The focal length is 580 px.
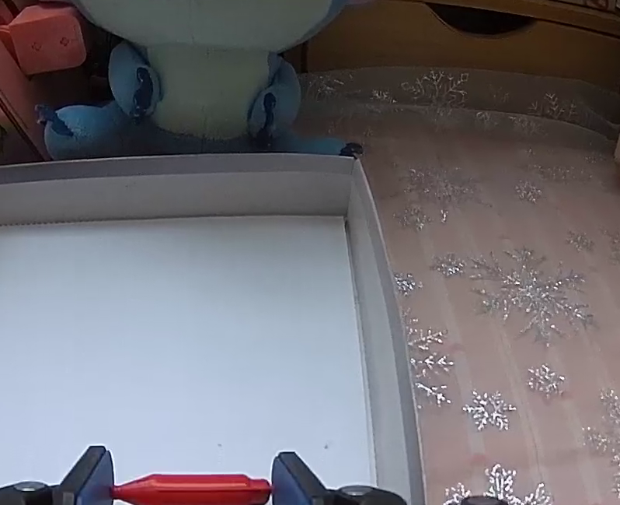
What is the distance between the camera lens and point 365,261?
233 mm

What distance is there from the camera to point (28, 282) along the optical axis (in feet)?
0.785

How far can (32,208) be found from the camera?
10.47 inches

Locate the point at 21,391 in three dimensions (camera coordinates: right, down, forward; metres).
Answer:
(-0.108, 0.052, 0.194)

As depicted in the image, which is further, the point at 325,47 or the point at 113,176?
the point at 325,47

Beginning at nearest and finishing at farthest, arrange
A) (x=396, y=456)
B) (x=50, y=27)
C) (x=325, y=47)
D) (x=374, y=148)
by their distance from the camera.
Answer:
(x=396, y=456), (x=50, y=27), (x=374, y=148), (x=325, y=47)

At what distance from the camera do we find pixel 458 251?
27.0 centimetres

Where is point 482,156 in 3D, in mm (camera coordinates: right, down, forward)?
(105, -58, 337)

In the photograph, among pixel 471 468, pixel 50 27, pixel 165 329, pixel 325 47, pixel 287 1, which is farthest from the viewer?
pixel 325 47

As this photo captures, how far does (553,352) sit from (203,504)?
0.515 ft

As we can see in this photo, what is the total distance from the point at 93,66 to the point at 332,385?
21.9 cm

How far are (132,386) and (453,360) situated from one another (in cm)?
12.4

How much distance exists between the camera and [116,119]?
27.3cm

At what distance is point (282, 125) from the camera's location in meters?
0.281

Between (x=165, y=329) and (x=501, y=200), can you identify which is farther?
(x=501, y=200)

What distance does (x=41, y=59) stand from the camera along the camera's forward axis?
0.922ft

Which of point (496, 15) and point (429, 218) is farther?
point (496, 15)

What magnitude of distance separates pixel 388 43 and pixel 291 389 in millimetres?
250

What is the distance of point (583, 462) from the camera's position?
18.8 centimetres

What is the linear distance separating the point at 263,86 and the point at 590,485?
0.751 ft

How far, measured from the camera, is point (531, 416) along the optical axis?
0.664 ft

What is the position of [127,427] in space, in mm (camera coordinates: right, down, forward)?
(-63, 61, 187)

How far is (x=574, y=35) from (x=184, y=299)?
321 mm
